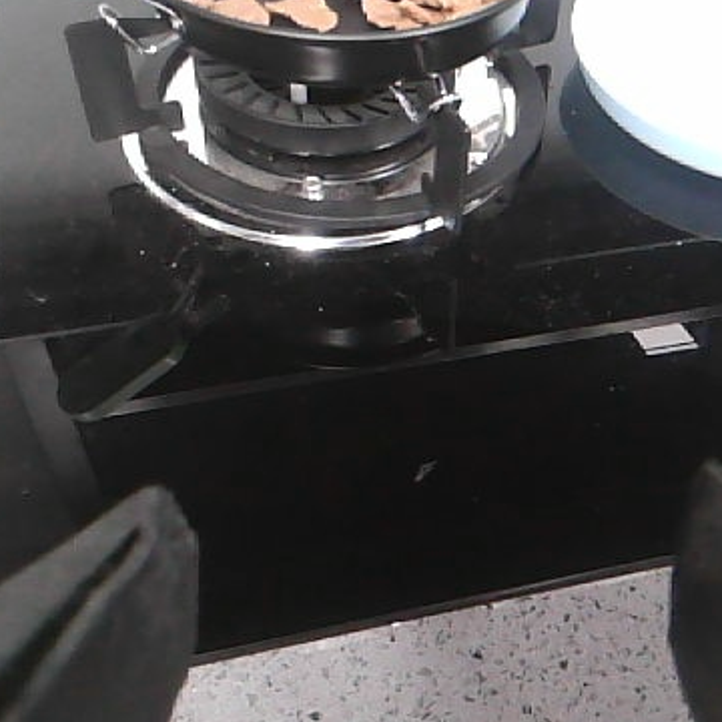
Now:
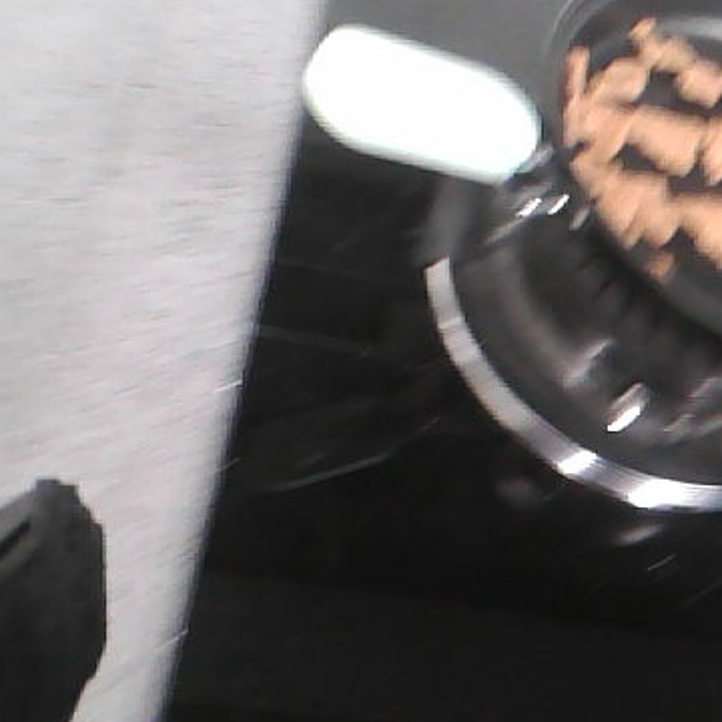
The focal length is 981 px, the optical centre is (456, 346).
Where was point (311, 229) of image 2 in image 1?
[13, 162]
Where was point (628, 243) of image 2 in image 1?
[205, 11]
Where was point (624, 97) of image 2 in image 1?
out of view
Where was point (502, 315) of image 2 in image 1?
[183, 157]
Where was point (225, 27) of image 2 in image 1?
out of view
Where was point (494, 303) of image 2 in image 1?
[174, 152]
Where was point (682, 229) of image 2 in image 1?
[278, 12]
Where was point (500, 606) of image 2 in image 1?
[237, 358]
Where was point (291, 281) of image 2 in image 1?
[2, 200]
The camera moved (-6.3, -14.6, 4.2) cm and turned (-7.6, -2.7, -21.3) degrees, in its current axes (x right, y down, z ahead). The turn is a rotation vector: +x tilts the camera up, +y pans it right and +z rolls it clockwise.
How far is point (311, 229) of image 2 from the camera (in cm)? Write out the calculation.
In image 1: (13, 162)
Lens distortion: small
Without the rotation = (13, 162) rotated by (7.6, 2.7, 21.3) degrees = (171, -116)
Parallax in y = -116 - 229 = -345 px
Pixels from centre = -116 - 346 = -462 px
Depth = (focal length · move down - pixels from centre · move ahead) / parallax = (981 · (-14.6) - (-462) · 4.2) / (-345) = (-14322.6 - (-1940.4)) / (-345) = -12382.2 / (-345) = 35.9 cm
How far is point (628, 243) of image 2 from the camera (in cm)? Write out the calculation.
In image 1: (205, 11)
Lens distortion: small
Without the rotation = (205, 11) rotated by (7.6, 2.7, 21.3) degrees = (409, -201)
Parallax in y = -201 - 243 = -444 px
Pixels from centre = -201 - 346 = -547 px
Depth = (focal length · move down - pixels from centre · move ahead) / parallax = (981 · (-14.6) - (-547) · 4.2) / (-444) = (-14322.6 - (-2297.4)) / (-444) = -12025.2 / (-444) = 27.1 cm
